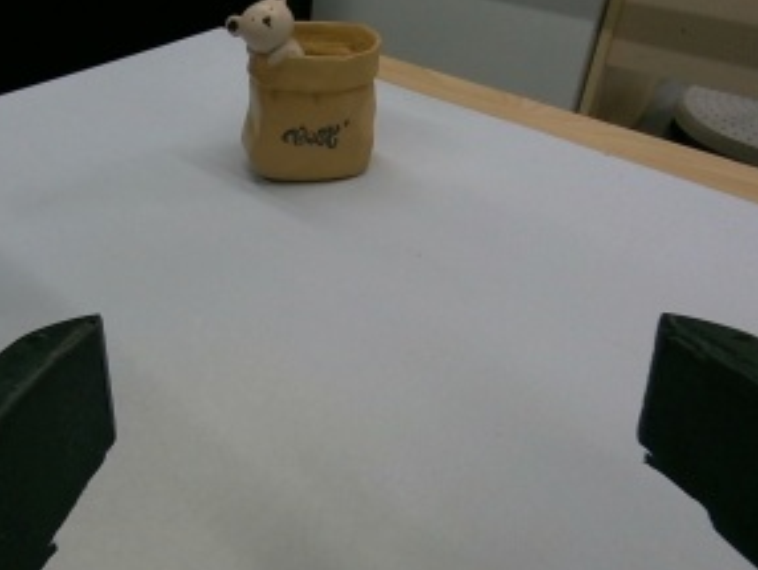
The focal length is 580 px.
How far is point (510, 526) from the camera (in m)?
0.189
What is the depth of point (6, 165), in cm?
37.8
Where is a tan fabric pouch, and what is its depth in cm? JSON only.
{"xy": [311, 102], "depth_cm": 31.9}
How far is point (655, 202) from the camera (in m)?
0.335
